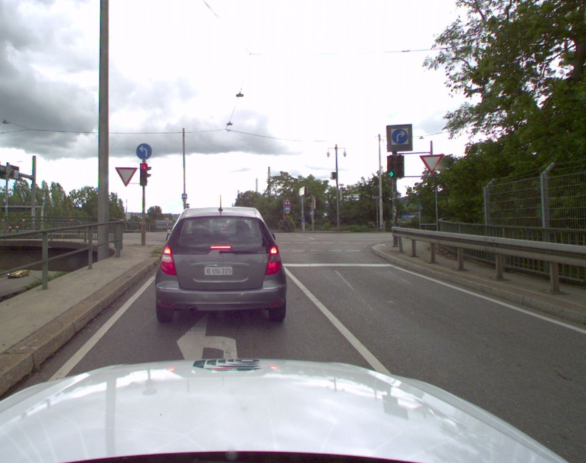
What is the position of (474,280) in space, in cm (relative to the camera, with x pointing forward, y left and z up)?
(864, -338, -89)

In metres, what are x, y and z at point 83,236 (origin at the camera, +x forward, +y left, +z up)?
(18.26, 10.17, -0.30)

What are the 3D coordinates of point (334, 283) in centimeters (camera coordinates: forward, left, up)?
(861, -75, -102)

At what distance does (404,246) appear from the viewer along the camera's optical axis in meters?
15.9

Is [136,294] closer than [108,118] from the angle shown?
Yes

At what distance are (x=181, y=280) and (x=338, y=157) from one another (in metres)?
26.3

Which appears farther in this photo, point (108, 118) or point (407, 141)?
point (407, 141)

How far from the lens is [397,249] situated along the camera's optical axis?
49.1 feet

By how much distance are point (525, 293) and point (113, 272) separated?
753cm

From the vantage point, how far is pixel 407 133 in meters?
16.0

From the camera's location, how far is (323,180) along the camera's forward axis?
62.0 meters

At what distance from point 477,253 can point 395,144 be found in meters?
6.09

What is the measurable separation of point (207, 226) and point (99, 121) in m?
6.70

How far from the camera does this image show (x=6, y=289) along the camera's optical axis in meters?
42.6

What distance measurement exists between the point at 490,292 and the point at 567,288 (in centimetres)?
109

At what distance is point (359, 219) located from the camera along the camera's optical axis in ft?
196

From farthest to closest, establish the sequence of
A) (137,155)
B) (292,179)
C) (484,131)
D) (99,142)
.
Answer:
(292,179) > (484,131) > (137,155) > (99,142)

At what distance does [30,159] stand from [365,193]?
3952cm

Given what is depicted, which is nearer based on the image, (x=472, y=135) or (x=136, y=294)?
(x=136, y=294)

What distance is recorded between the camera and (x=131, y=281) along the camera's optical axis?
7.58 metres

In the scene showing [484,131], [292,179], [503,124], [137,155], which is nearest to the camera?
[137,155]

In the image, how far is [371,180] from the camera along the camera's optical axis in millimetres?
52816

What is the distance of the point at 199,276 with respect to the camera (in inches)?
201
